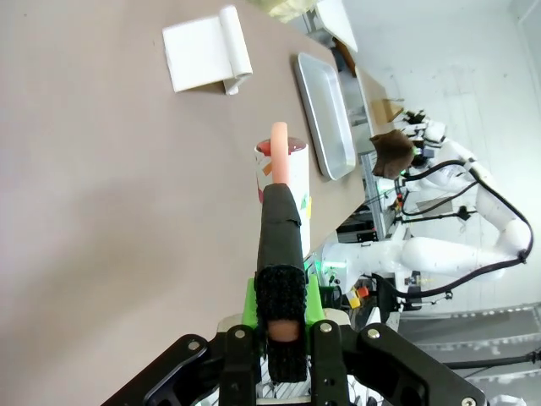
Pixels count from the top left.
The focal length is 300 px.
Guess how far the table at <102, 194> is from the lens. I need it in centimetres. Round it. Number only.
29
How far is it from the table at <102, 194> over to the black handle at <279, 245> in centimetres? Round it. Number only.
24
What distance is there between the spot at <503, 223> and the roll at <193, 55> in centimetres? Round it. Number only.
101
